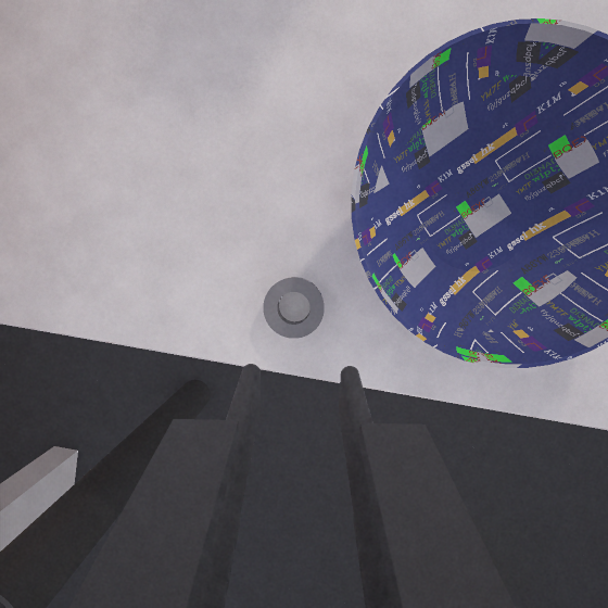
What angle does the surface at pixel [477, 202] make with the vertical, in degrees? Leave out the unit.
90
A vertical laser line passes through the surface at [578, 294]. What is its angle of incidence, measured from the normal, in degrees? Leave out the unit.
48
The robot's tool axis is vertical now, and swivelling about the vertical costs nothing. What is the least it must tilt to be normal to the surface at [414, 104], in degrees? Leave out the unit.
54
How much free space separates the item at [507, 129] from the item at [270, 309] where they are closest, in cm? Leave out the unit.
6.8
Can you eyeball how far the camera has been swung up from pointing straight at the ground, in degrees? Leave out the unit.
6
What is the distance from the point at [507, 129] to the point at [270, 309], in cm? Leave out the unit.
27.1
